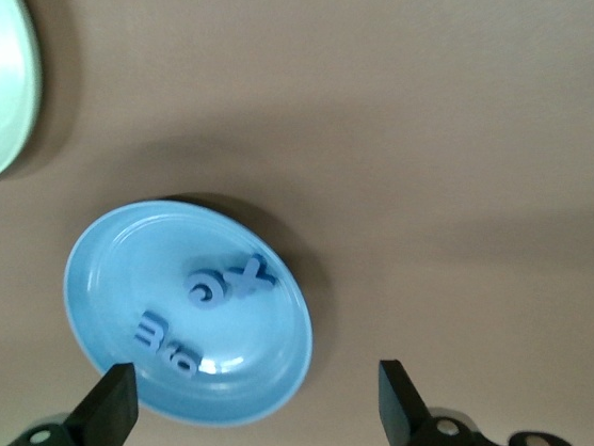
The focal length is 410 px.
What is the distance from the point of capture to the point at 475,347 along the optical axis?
286mm

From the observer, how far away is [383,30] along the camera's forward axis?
0.223 m

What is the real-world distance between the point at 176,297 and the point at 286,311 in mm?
85

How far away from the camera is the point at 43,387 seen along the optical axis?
1.271 ft

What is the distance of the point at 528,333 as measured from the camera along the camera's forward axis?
275 millimetres

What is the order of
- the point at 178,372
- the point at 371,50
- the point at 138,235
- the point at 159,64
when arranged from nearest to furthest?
the point at 371,50 < the point at 159,64 < the point at 138,235 < the point at 178,372

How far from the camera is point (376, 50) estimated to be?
0.746 feet

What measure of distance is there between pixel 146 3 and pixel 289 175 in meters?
0.133

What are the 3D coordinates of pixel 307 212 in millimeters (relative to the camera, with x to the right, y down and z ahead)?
(7, -7, 271)

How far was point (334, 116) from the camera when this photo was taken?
24.5 centimetres

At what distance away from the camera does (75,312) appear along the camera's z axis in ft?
1.028

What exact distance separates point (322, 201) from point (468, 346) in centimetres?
14.3

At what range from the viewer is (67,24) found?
0.252 meters

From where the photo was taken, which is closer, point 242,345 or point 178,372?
point 242,345

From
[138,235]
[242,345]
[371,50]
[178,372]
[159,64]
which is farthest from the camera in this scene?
[178,372]

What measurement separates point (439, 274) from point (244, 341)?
15.0 cm

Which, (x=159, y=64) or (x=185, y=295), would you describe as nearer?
(x=159, y=64)

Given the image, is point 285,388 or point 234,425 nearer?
point 285,388

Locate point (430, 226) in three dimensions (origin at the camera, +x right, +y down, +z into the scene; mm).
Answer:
(83, 2, 260)

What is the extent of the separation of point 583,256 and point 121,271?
30.9cm

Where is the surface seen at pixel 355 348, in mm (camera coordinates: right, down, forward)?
(43, 92, 304)

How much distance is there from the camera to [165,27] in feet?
0.795

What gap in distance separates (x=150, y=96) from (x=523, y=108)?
220 mm
